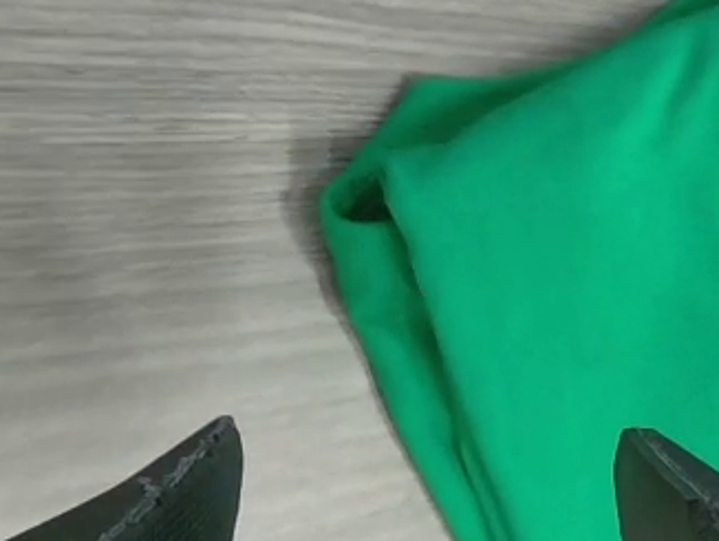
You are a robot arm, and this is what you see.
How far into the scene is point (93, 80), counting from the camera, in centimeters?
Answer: 19.0 centimeters
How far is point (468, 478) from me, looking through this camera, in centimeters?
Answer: 23.3 centimeters
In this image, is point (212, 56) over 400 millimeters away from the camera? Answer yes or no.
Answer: No
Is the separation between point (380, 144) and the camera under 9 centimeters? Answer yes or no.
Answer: No
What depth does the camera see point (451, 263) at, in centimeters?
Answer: 20.8 centimeters
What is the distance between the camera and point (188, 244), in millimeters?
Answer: 203 millimeters
